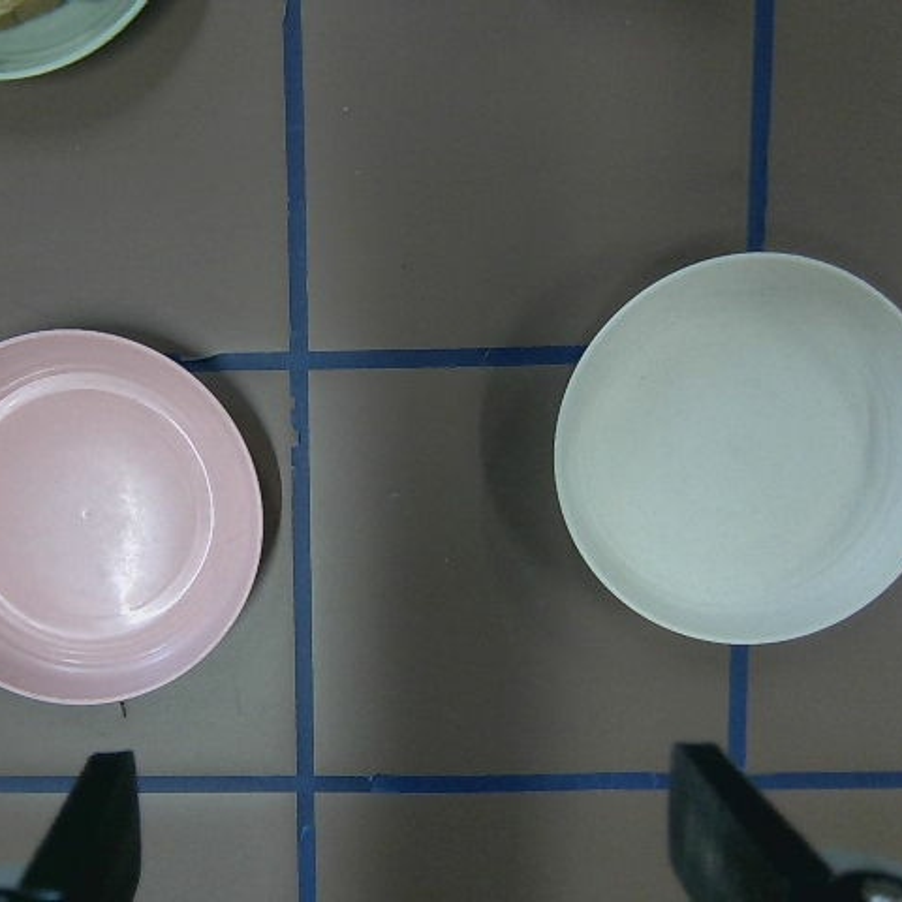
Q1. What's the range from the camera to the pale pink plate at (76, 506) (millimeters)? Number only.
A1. 486

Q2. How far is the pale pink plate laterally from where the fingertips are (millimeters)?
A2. 157 left

